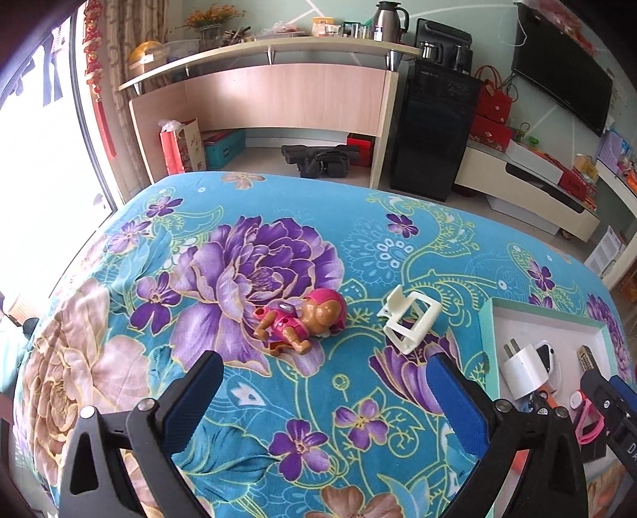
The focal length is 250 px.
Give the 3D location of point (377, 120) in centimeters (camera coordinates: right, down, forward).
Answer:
(28.9, -84.9, 107.4)

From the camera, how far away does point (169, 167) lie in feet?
3.426

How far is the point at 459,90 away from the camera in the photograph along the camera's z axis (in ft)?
2.284

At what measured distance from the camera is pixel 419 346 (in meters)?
0.212

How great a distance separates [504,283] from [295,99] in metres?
1.315

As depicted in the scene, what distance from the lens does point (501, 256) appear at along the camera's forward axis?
285mm

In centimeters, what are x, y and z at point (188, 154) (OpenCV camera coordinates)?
(-71.5, -67.7, 103.3)

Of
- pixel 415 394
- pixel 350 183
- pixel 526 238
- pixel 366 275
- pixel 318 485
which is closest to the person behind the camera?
pixel 318 485

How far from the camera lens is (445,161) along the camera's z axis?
100.3 cm

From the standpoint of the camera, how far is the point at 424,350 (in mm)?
210

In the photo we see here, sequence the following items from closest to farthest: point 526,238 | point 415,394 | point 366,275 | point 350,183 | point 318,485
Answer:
1. point 318,485
2. point 415,394
3. point 366,275
4. point 526,238
5. point 350,183

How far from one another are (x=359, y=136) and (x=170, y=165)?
1.081 m

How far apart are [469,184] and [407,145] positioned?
41.3cm

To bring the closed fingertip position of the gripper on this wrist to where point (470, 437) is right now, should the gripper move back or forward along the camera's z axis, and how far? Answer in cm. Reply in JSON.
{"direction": "back", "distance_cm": 7.0}

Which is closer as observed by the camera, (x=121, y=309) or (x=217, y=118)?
(x=121, y=309)

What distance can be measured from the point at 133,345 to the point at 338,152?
3.118 ft

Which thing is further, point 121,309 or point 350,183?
point 350,183

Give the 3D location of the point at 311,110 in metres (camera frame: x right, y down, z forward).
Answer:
(-0.060, -0.920, 1.093)

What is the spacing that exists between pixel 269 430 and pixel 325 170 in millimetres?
1226

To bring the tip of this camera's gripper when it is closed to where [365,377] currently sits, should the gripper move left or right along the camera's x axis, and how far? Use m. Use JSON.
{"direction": "right", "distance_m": 0.035}

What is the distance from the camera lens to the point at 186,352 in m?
0.192

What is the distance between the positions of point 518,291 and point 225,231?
0.395 m

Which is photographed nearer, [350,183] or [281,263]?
[281,263]

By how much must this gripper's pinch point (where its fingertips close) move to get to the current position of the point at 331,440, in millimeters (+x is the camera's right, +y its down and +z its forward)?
(6, 85, 25)

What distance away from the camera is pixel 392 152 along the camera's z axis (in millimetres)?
1151

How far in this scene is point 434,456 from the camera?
5.71 inches

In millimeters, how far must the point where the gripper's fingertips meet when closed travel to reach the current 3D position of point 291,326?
65
